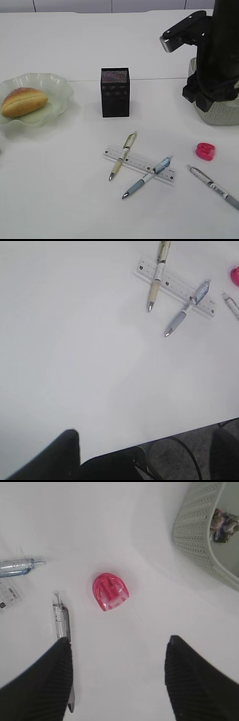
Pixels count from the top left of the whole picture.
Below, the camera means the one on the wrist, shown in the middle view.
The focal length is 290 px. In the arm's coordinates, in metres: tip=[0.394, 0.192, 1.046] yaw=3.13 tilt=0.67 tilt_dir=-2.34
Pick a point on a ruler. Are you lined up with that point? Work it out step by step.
Ruler: pixel (178, 287)
Spot straight below the gripper: (35, 416)
Gap right in the picture ≈ 0.230 m
Gap up in the picture ≈ 0.217 m
Picture right, in the arm's axes = (cos(yaw), sin(yaw)) = (cos(3.13), sin(3.13)) = (-1.000, 0.012)
Picture up, in the arm's axes = (-sin(yaw), cos(yaw)) = (-0.012, -1.000)
Move = gap right × picture right + gap up × picture up = 0.230 × (-1.000, 0.012) + 0.217 × (-0.012, -1.000) = (-0.233, -0.214) m
Goal = tip + move = (0.394, 0.192) + (-0.233, -0.214) = (0.161, -0.022) m
Length of the move = √((-0.233)² + (-0.214)²) = 0.316 m
Lined up (within 0.02 m)? 0.316 ≥ 0.02, so no
